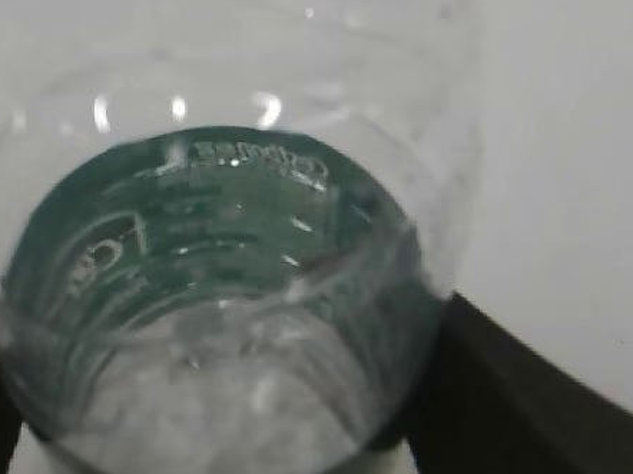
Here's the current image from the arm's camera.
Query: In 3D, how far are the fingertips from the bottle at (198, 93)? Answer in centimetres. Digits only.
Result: 14.9
